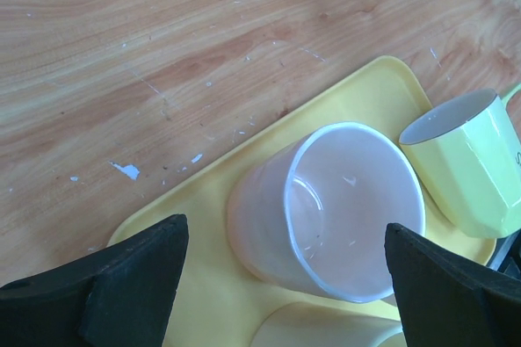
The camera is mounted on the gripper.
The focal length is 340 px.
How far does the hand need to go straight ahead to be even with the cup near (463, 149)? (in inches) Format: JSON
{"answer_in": 4.1}

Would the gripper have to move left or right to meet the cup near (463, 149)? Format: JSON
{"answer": "right"}

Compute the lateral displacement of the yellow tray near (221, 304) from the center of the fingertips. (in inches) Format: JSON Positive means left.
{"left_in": 1.6}

